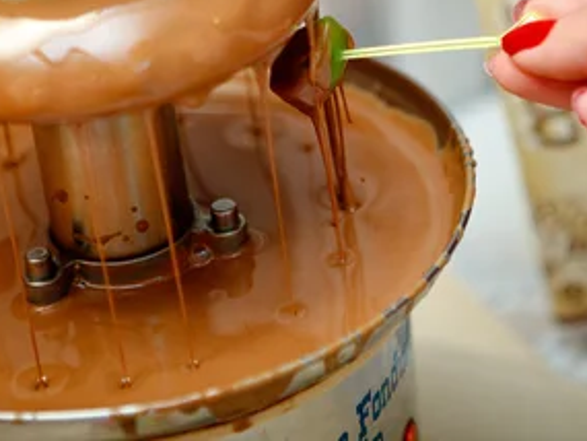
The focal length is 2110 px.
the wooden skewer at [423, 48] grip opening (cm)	0.3
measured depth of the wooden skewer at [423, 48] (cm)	54.4
